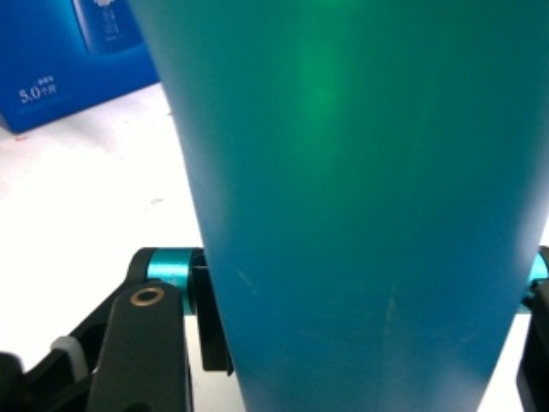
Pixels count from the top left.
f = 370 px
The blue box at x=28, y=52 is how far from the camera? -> ~34.3 cm.
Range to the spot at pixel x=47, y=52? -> ~35.4 cm.
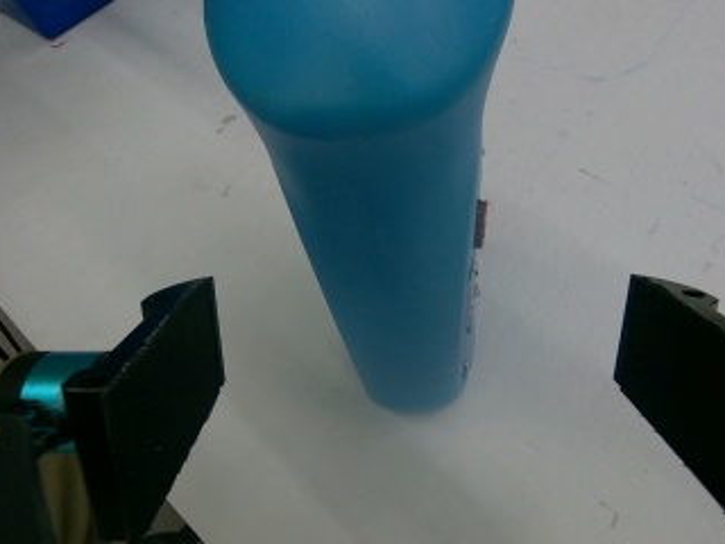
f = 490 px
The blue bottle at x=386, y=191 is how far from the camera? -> ~8.5 cm.
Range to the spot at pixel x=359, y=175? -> ~8.1 cm.
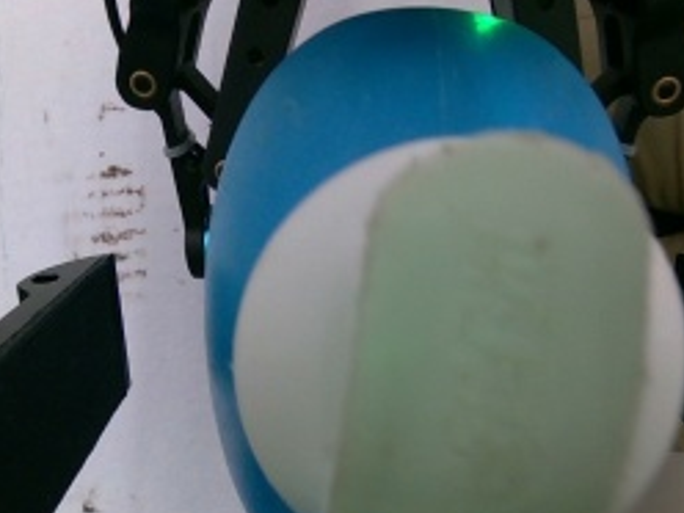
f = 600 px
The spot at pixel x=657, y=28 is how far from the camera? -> ~12.7 cm.
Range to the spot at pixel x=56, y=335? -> ~8.1 cm.
